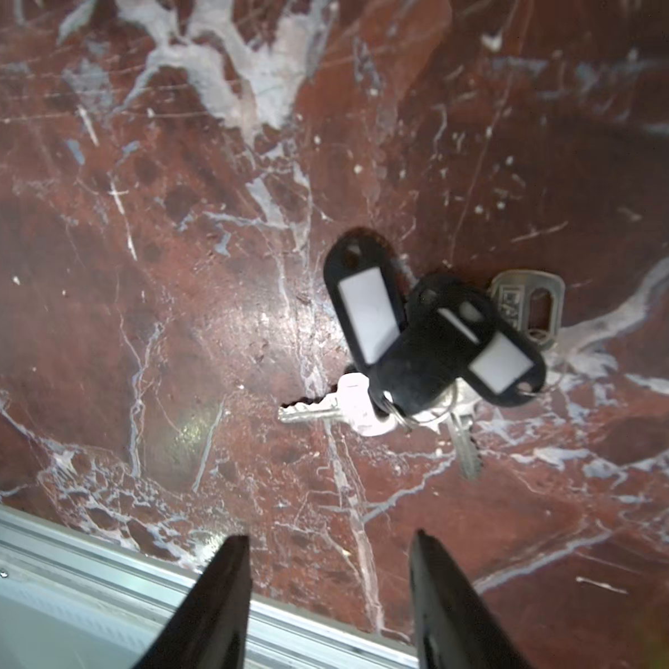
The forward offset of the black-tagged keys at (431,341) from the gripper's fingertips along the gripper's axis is 47 mm.
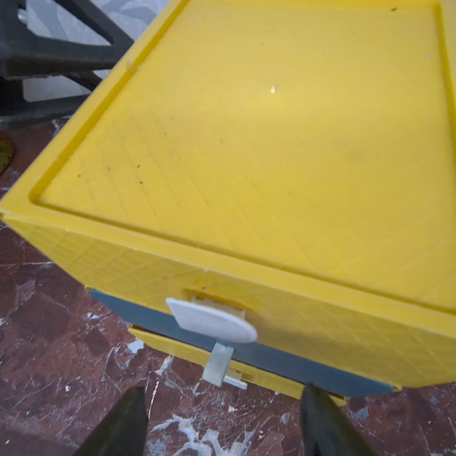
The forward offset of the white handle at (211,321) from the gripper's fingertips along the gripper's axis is 23 mm.
